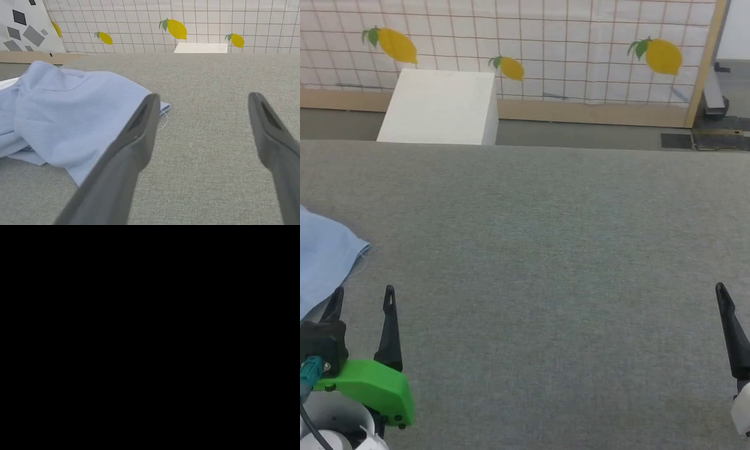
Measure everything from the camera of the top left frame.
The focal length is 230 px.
> Tell me if the garment at pixel (53, 121) is beyond 100 millimetres from the camera. (yes/no)
Yes.
> Nearer to camera: point (73, 24), or point (217, 55)?
point (217, 55)
> How far into the scene is point (218, 20), counting from the camera? Measure in millimetres. Leave out the unit.
836
> Which is closer to the camera if you compare point (298, 135) and point (183, 0)?
point (298, 135)
